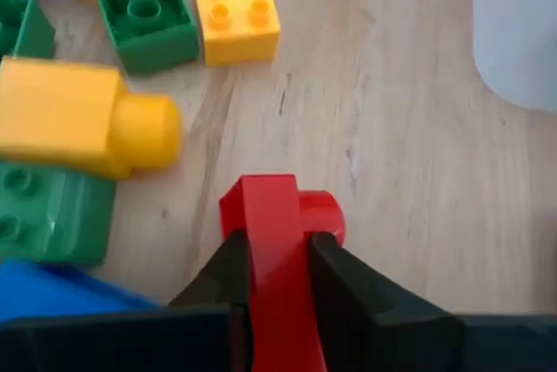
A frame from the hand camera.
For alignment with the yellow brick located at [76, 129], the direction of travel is left.
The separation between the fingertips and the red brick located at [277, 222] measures 0.015 meters.
